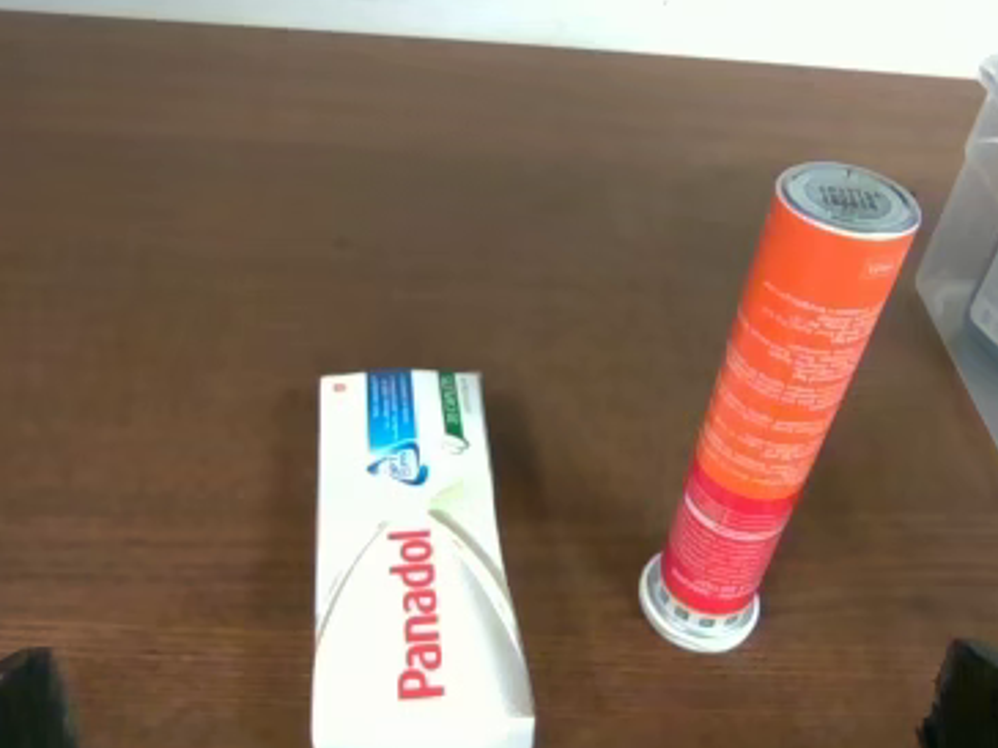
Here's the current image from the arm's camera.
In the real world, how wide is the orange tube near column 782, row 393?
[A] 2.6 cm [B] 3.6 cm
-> A
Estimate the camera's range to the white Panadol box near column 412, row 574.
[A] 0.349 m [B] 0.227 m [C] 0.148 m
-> B
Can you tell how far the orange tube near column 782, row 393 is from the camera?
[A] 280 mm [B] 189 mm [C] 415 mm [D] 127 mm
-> B
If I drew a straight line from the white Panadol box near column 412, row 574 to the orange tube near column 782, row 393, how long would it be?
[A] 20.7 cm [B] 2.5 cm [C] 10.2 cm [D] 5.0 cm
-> C
